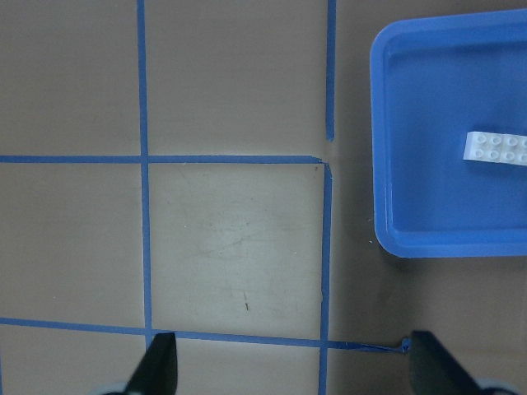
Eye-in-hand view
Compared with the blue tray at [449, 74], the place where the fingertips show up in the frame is lower.
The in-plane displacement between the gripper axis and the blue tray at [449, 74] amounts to 7.8 in right and 6.7 in up.
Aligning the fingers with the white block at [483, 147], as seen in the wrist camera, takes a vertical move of 3.3 in up.
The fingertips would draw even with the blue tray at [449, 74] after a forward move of 12.0 in.
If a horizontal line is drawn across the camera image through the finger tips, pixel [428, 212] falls above it.
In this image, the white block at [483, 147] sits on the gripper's right.
